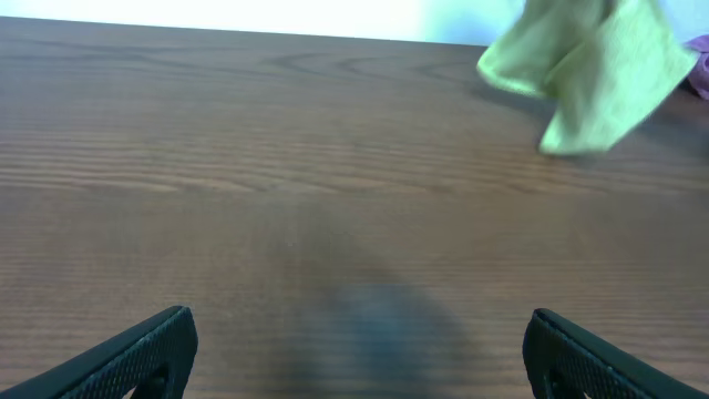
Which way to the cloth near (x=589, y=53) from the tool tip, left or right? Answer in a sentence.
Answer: To line up with the cloth near (x=589, y=53), the gripper must shift right.
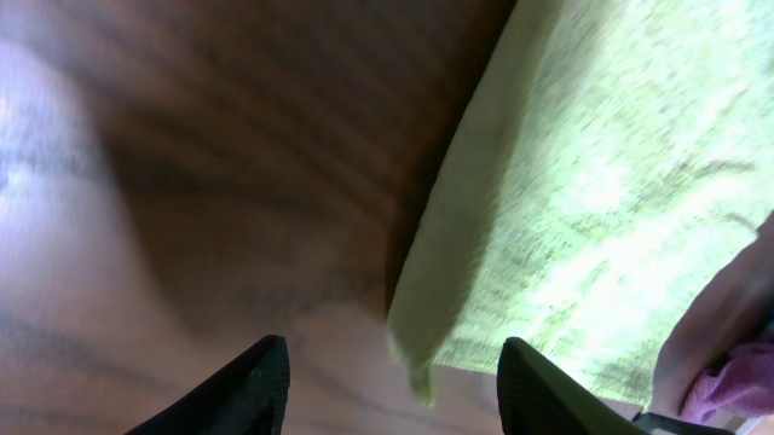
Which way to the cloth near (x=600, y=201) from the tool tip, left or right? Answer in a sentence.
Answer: To line up with the cloth near (x=600, y=201), the gripper must shift right.
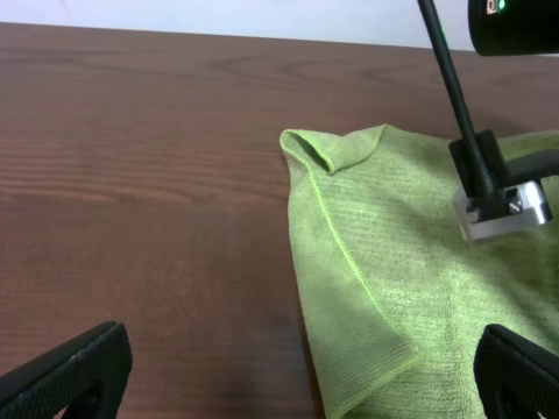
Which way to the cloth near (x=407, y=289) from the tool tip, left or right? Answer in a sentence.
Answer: To line up with the cloth near (x=407, y=289), the gripper must shift right.
